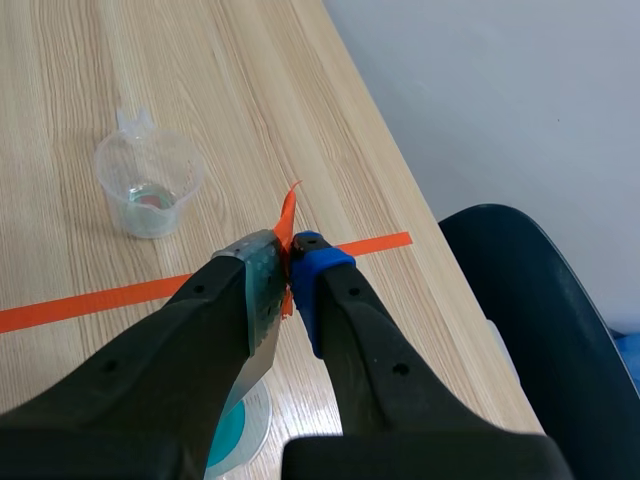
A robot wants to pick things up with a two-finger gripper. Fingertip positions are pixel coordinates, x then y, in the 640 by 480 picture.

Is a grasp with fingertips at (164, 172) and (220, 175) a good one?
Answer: Yes

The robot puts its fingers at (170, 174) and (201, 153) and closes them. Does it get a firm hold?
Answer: Yes

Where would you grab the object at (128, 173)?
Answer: [[174, 201], [193, 219]]

